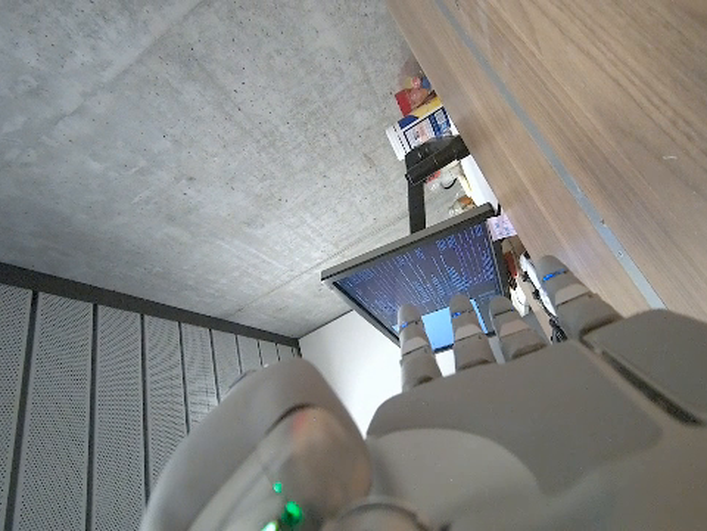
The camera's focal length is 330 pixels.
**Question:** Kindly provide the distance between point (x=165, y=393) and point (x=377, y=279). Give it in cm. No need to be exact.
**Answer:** Looks like 139 centimetres.

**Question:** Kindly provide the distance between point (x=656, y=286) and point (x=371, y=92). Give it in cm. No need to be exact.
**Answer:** Looks like 112 centimetres.

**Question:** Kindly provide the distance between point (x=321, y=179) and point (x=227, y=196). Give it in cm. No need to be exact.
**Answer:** Looks like 38 centimetres.

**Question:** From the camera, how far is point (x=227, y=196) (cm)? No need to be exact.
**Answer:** It's roughly 137 centimetres from the lens.

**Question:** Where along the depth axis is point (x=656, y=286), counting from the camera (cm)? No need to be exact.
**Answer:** 20 centimetres, roughly.

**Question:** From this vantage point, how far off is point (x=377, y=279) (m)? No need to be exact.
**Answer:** Point (x=377, y=279) sits about 0.71 metres away.

